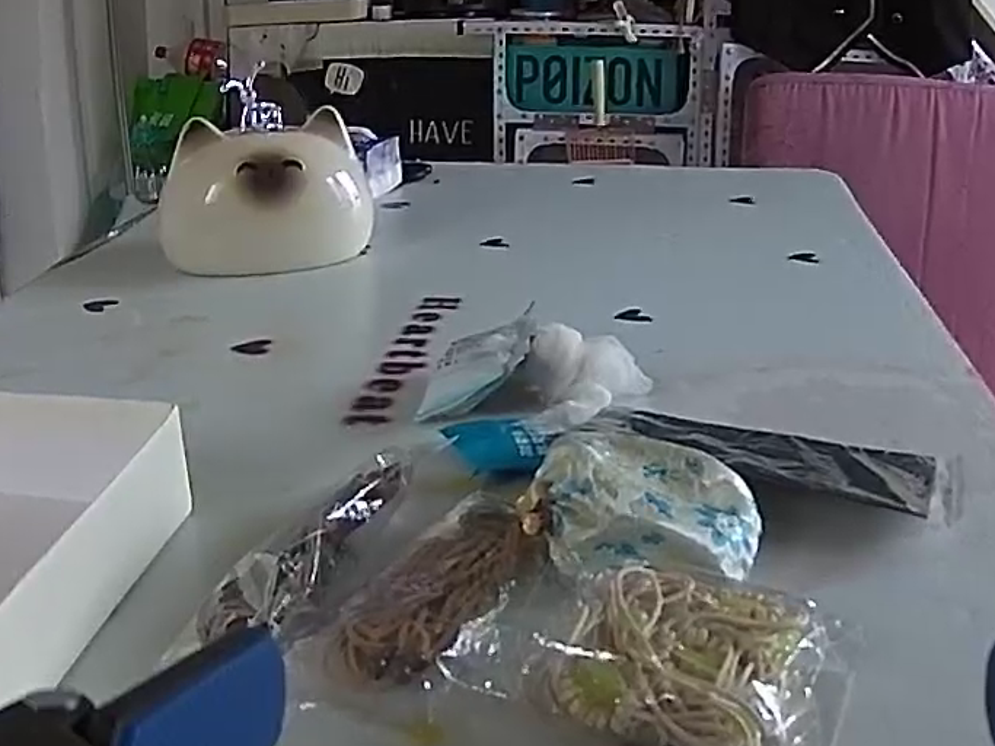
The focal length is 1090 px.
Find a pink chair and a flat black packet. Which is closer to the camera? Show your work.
Pink chair: pixel (937, 217), depth ~ 192.6 cm
Flat black packet: pixel (803, 469), depth ~ 49.6 cm
Compare the depths: 49.6 < 192.6
Closer: flat black packet
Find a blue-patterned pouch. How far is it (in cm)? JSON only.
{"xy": [651, 503], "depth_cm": 40.6}
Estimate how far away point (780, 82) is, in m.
1.88
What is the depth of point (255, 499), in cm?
47.1
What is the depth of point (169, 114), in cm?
232.4
